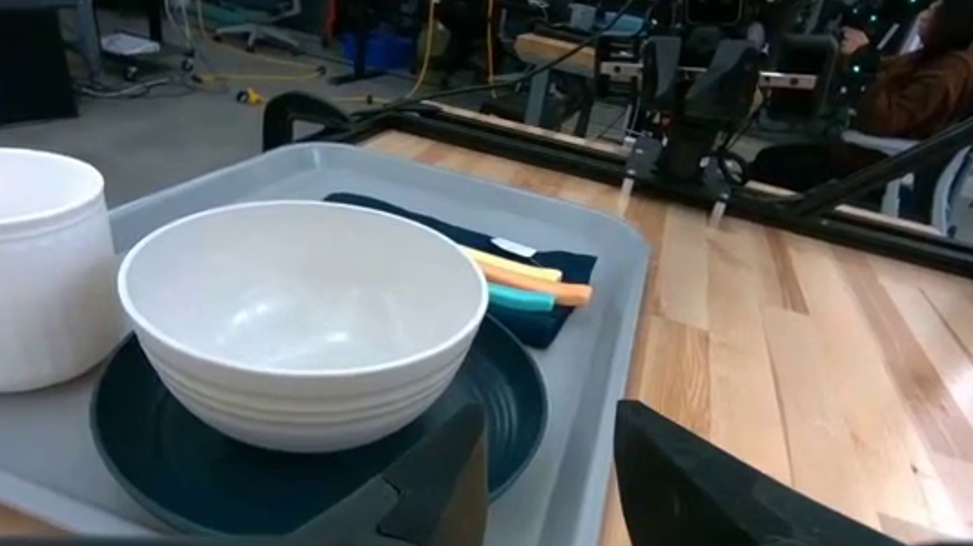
Question: Before approaching the tray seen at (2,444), how far must I move horizontally and vertically to be lined up in meters? Answer in JSON. Use signs: + is right and down.
Answer: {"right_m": -0.220, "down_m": 0.075}

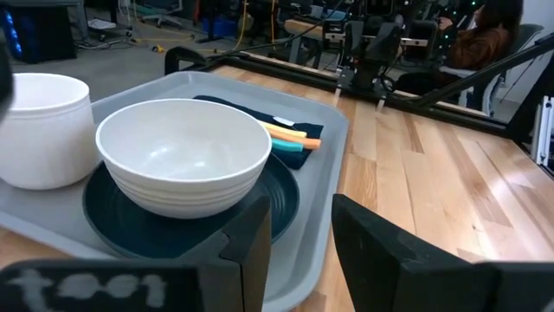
Question: Before approaching the tray seen at (43,215), how far must I move horizontally and vertically to be lined up in meters? Answer in JSON. Count right and down as positive.
Answer: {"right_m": -0.218, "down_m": 0.075}

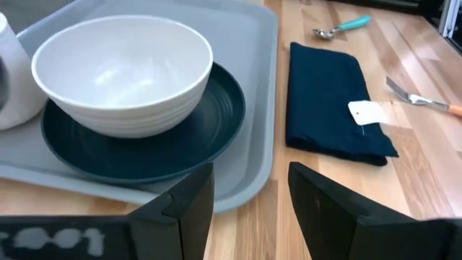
Question: Before approaching the white mug, how far must I move horizontally and vertically to be lined up in meters? Answer in JSON. Use signs: + is right and down.
Answer: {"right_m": -0.212, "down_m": -0.010}

